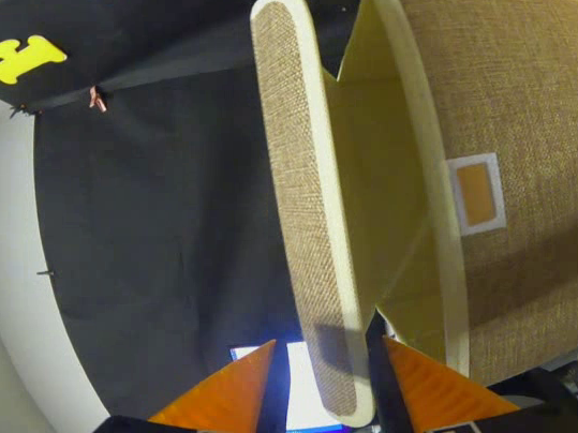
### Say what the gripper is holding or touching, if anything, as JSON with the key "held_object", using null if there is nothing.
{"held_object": "flap or lid of the woven box"}

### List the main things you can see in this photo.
Woven storage box, gripper fingers, black cloth, yellow letter-like piece, glowing panel

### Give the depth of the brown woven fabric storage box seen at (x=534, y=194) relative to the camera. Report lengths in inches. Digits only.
5.6

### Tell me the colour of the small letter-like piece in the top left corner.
It is yellow.

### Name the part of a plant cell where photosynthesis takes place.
The chloroplast

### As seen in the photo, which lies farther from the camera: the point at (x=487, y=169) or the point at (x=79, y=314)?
point at (x=79, y=314)

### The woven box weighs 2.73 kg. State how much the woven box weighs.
The woven box weighs 2.73 kg.

